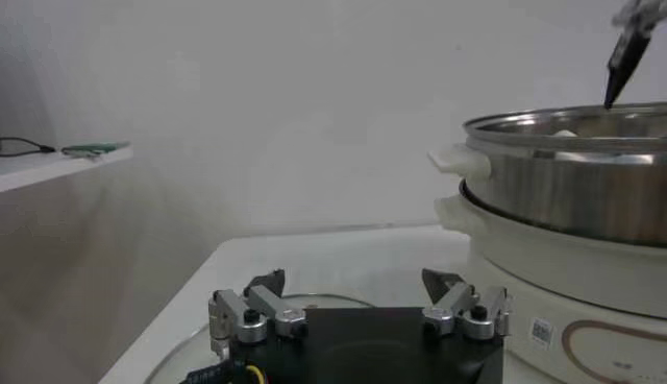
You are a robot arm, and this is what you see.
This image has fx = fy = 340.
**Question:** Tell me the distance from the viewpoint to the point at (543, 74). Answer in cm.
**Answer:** ~59.2 cm

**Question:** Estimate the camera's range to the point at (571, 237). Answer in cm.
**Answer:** ~24.0 cm

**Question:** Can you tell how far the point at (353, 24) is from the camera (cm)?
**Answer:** ~58.9 cm

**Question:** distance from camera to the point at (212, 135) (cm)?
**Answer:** ~66.2 cm

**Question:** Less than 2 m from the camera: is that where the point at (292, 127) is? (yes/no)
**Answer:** yes

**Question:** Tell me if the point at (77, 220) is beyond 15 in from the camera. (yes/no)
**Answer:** yes

